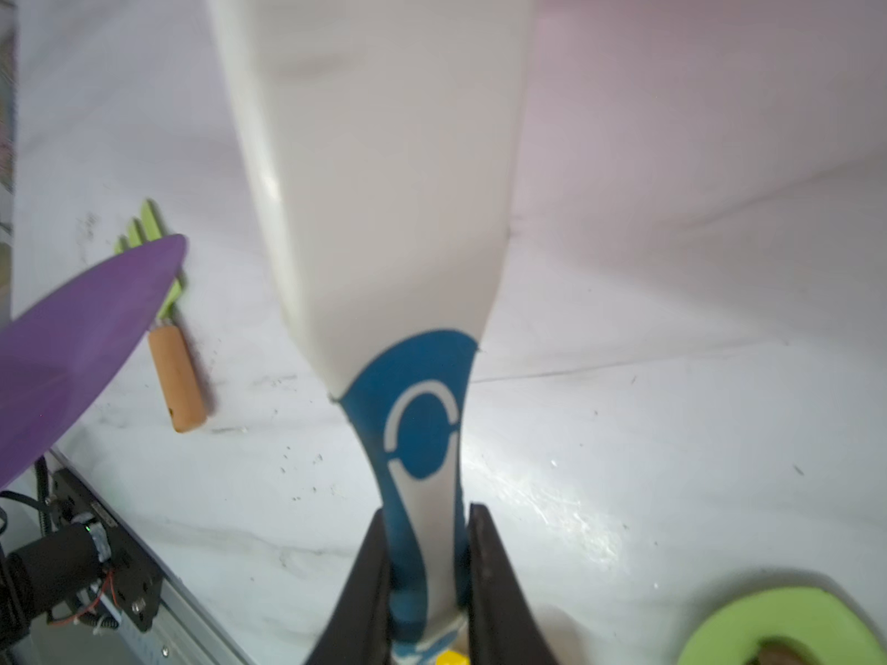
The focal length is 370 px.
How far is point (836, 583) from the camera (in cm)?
14.5
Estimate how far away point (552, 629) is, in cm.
19.5
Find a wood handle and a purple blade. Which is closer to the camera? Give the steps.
Wood handle: pixel (171, 356), depth ≈ 29.0 cm
Purple blade: pixel (49, 363), depth ≈ 12.6 cm
Compare the depths: 12.6 < 29.0
Closer to the camera: purple blade
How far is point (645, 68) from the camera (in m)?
0.156
